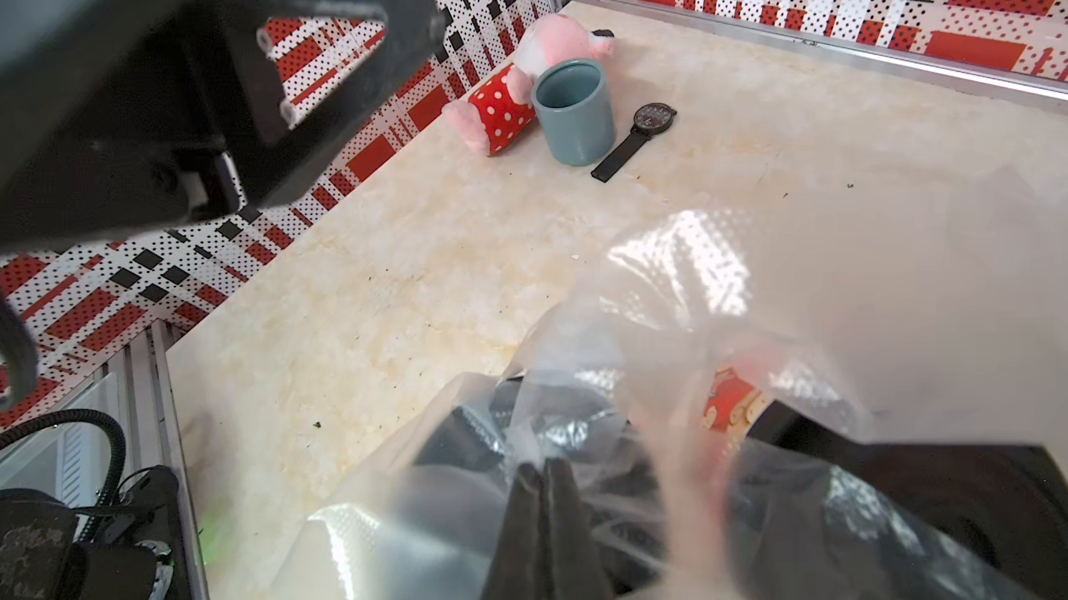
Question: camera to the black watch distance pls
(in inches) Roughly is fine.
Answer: 18 in

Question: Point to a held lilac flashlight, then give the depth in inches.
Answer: held lilac flashlight not visible

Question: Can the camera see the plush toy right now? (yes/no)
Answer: yes

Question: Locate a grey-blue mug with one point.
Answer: column 574, row 112

